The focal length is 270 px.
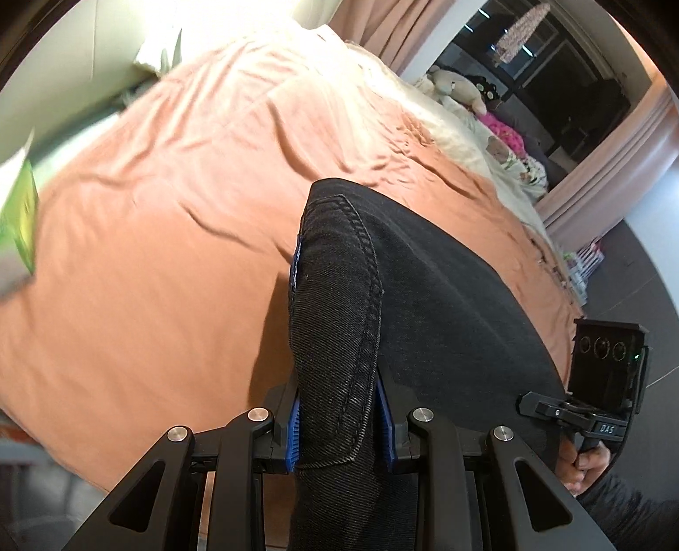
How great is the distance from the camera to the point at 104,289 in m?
0.156

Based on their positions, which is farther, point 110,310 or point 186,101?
point 186,101

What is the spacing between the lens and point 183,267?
0.211 meters

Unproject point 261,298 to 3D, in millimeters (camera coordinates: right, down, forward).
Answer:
(-70, 20, 235)

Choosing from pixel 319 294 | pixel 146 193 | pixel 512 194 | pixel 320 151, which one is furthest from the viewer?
pixel 512 194

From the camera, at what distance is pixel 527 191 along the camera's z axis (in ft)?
4.400

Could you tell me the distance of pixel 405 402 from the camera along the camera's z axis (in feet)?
0.270

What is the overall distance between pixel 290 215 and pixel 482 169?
2.638 feet

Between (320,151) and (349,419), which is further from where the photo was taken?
(320,151)

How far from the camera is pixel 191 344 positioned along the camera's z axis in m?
0.178

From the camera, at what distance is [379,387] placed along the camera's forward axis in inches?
3.61

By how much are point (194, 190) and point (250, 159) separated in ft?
0.309

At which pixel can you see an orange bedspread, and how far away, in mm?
[160, 234], 212 mm

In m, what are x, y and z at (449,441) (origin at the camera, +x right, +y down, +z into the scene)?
(0.031, 0.045, 0.060)

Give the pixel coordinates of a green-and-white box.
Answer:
(10, 225)

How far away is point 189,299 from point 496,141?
5.448 feet

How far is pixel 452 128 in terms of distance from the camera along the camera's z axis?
0.842m

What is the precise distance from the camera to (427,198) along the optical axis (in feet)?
1.674

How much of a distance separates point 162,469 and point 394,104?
901mm
